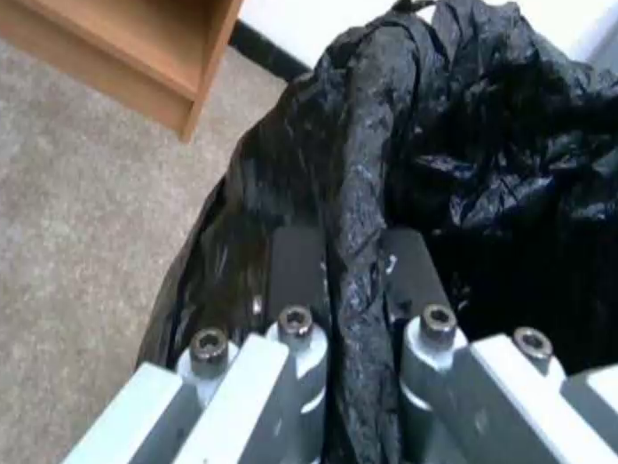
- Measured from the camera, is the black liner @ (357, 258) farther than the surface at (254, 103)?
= No.
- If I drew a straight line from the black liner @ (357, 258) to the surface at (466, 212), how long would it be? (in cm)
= 12.3
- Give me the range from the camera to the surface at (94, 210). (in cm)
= 48.2
